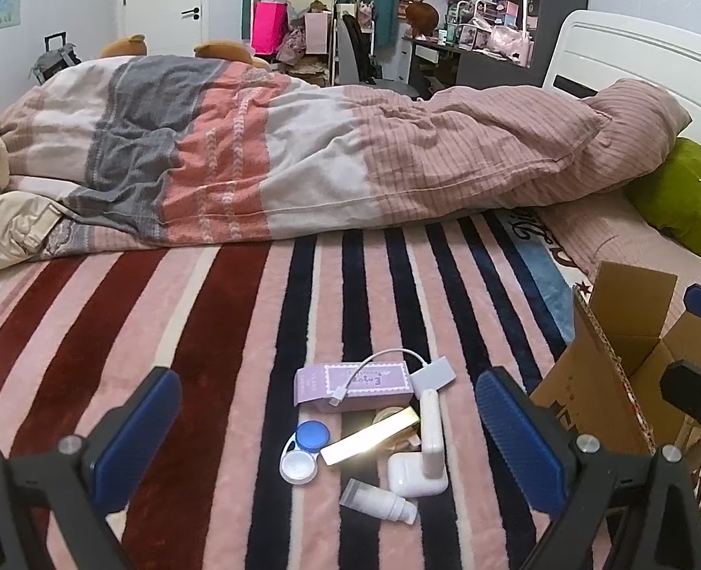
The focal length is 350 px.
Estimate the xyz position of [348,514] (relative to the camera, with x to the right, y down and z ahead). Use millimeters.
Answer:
(1, 185, 240)

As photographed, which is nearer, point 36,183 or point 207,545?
point 207,545

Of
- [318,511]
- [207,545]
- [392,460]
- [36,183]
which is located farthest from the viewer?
[36,183]

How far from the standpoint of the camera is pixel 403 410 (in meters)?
0.292

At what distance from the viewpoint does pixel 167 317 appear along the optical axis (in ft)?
1.196

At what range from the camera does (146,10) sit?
1.932m

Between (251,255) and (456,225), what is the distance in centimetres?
35.3

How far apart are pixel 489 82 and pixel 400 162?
3.560ft

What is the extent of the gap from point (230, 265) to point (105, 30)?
315.2 cm

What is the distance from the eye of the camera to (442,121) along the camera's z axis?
1.700ft

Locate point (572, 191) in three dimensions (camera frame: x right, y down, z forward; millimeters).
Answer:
(411, -163, 535)

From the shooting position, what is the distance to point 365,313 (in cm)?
41.5

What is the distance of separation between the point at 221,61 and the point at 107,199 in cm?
37.2

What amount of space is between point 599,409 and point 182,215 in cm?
53.6

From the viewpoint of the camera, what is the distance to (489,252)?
0.544 meters

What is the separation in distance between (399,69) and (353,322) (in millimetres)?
2696

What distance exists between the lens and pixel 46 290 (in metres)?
0.349

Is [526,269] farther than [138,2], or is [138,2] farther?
[138,2]

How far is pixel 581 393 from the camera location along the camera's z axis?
235mm

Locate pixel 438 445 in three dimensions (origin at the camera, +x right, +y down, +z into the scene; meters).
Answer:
(0.069, 0.124, 0.246)

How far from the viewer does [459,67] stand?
1187 millimetres

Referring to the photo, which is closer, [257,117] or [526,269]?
[257,117]

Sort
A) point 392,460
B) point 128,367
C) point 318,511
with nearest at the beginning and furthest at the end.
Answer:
point 318,511
point 392,460
point 128,367
